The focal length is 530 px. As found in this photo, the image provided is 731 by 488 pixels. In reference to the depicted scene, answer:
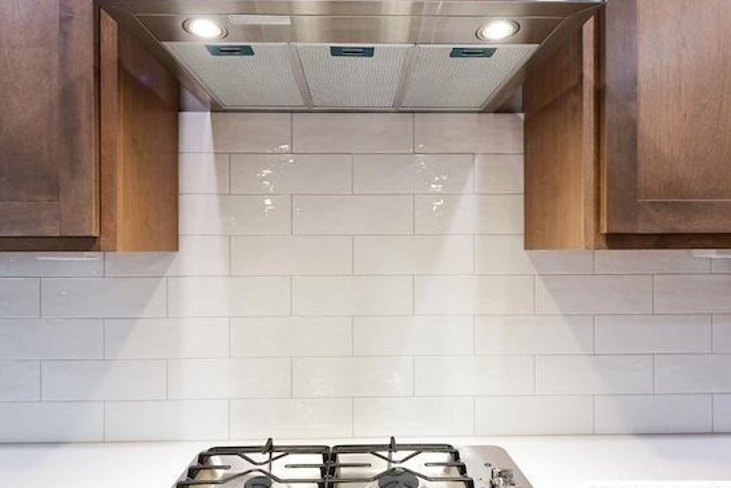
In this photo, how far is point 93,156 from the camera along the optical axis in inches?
36.1

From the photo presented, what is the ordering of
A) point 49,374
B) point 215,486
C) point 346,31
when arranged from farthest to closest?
1. point 49,374
2. point 215,486
3. point 346,31

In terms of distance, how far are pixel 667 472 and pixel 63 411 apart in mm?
1398

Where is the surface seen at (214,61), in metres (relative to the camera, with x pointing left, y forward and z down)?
(0.28, 0.99, -0.34)

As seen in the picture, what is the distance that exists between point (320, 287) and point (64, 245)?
1.91 ft

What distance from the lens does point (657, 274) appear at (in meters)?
1.34

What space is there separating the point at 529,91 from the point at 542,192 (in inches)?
9.6

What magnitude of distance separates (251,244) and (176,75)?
426 mm

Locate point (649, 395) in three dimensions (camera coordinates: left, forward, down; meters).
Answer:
(-0.72, 1.34, 0.38)

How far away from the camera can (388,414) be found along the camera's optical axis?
1320 millimetres

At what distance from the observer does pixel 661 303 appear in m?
1.34

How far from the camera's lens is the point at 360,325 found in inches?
51.9

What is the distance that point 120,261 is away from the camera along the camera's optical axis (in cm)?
128

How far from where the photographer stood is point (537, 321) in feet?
4.37

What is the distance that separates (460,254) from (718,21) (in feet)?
2.25

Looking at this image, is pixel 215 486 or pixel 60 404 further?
pixel 60 404

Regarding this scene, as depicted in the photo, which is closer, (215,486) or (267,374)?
(215,486)

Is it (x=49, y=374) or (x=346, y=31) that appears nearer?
(x=346, y=31)

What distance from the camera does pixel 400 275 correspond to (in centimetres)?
132

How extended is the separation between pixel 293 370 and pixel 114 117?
0.71 metres

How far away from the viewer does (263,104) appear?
49.3 inches

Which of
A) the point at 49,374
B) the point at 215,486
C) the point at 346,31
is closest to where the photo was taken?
the point at 346,31

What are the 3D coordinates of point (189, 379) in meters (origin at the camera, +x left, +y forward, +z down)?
(0.44, 1.30, 0.34)
